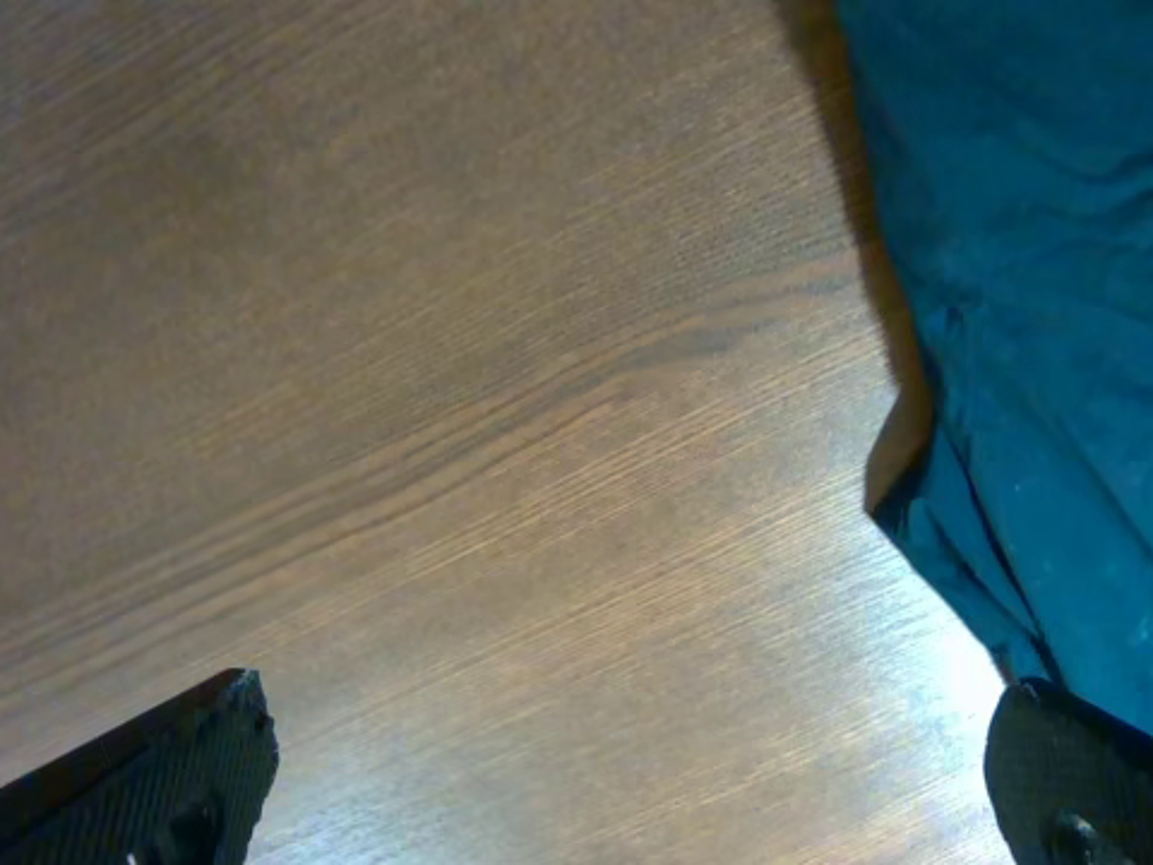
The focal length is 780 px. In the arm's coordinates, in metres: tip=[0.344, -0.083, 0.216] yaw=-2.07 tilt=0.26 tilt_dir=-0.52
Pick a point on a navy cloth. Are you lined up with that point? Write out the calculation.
Navy cloth: at (1134, 147)
Going straight down, the gripper lands at: (631, 421)
Error right in the picture ≈ 0.172 m
Error up in the picture ≈ 0.101 m
Picture right, in the arm's axes = (cos(yaw), sin(yaw)) = (cos(-2.07), sin(-2.07)) = (-0.479, -0.878)
Picture up, in the arm's axes = (-sin(yaw), cos(yaw)) = (0.878, -0.479)
Move = error right · picture right + error up · picture up = 0.172 · (-0.479, -0.878) + 0.101 · (0.878, -0.479) = (0.006, -0.199) m
Goal = tip + move = (0.344, -0.083) + (0.006, -0.199) = (0.350, -0.282) m
Distance to move = √(0.006² + (-0.199)²) = 0.199 m
Lined up (within 0.02 m)? 0.199 ≥ 0.02, so no
